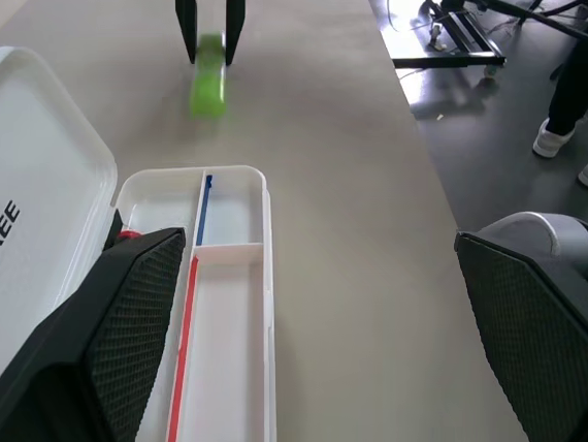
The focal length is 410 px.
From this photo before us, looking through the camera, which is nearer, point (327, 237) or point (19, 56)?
point (19, 56)

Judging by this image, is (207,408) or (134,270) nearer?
(134,270)

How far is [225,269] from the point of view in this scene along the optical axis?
204 millimetres

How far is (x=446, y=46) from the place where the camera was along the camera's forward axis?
1.543m

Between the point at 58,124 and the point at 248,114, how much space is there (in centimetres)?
13.3

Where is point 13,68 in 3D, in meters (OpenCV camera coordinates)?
(-0.119, -0.065, 0.169)

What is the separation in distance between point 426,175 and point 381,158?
0.031m

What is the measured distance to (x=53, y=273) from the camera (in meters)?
0.180

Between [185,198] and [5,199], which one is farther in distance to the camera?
[185,198]

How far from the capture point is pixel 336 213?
23.7 centimetres

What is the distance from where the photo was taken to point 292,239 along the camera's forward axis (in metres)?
0.225

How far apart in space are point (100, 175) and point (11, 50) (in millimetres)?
74

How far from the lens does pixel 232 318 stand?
18.9 cm

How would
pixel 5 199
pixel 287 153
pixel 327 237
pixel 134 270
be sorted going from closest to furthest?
pixel 134 270, pixel 5 199, pixel 327 237, pixel 287 153

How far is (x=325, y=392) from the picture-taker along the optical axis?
17.0cm

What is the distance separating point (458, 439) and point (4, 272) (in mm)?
188

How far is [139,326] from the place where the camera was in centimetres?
7.4

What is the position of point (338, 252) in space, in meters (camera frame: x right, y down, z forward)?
(0.024, 0.017, 0.219)

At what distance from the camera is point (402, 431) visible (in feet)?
0.530

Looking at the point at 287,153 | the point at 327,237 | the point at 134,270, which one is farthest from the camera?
the point at 287,153

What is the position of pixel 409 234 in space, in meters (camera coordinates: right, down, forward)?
(0.064, 0.008, 0.227)

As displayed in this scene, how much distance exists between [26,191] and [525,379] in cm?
19.1

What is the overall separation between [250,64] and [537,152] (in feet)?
4.316
